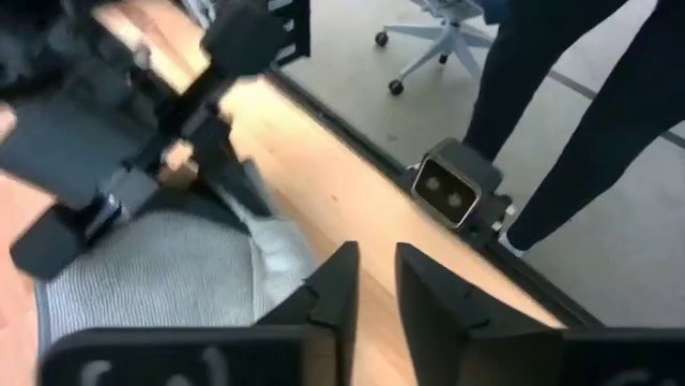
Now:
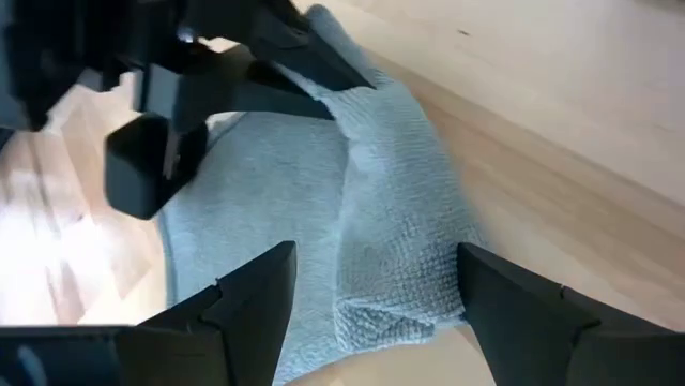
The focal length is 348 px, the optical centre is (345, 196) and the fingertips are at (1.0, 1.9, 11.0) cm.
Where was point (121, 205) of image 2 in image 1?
[26, 262]
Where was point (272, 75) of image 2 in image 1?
[210, 194]
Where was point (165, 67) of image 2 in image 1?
[145, 172]
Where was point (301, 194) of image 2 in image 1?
[206, 283]
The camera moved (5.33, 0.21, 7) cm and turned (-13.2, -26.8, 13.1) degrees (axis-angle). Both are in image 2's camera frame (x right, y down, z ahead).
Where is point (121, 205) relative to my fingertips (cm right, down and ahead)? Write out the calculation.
Match in image 1: (26, 262)
Lens distortion: small
Without the rotation = (26, 262) rotated by (13.2, 26.8, -13.1) degrees = (259, 212)
Disparity in x = 259 - 121 = 138 px
Pixels from centre = 259 - 345 = -86 px
Depth = (focal length * move right - pixels from centre * move ahead) / disparity = (348 * 5.33 - (-86) * 7) / 138 = (1854.84 - (-602)) / 138 = 2456.84 / 138 = 17.8 cm
Right of the camera = (x - centre x) * depth / focal length = (121 - 345) * 17.8 / 348 = -11.5 cm
Down from the camera = (y - centre y) * depth / focal length = (205 - 196) * 17.8 / 348 = 0.5 cm
Offset = (right, down, depth) - fingertips = (-11.5, 0.5, 17.8) - (1.0, 1.9, 11.0) = (-12.5, -1.4, 6.8) cm
Would the fingertips close on that exact spot? no
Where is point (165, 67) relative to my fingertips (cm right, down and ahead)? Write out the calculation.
Match in image 1: (145, 172)
Lens distortion: small
Without the rotation = (145, 172) rotated by (13.2, 26.8, -13.1) degrees = (314, 121)
Disparity in x = 314 - 165 = 149 px
Pixels from centre = 314 - 345 = -31 px
Depth = (focal length * move right - pixels from centre * move ahead) / disparity = (348 * 5.33 - (-31) * 7) / 149 = (1854.84 - (-217)) / 149 = 2071.84 / 149 = 13.9 cm
Right of the camera = (x - centre x) * depth / focal length = (165 - 345) * 13.9 / 348 = -7.2 cm
Down from the camera = (y - centre y) * depth / focal length = (67 - 196) * 13.9 / 348 = -5.2 cm
Offset = (right, down, depth) - fingertips = (-7.2, -5.2, 13.9) - (1.0, 1.9, 11.0) = (-8.2, -7.1, 2.9) cm
Would the fingertips close on that exact spot? no
